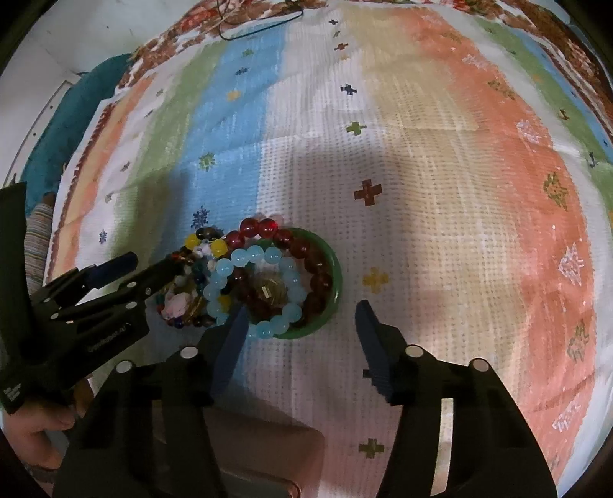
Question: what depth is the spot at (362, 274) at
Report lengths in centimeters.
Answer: Around 14.1 centimetres.

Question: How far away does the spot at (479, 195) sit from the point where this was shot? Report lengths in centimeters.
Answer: Around 13.3 centimetres.

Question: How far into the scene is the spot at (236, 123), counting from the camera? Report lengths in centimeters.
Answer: Around 21.0 centimetres.

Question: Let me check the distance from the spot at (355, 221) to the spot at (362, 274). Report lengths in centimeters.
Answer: Around 3.5 centimetres.

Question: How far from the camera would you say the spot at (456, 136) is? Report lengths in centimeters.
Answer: Around 14.8 centimetres.

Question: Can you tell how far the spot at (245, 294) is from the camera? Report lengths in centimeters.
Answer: Around 15.0 centimetres.

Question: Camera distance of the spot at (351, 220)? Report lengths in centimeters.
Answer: Around 15.2 centimetres.

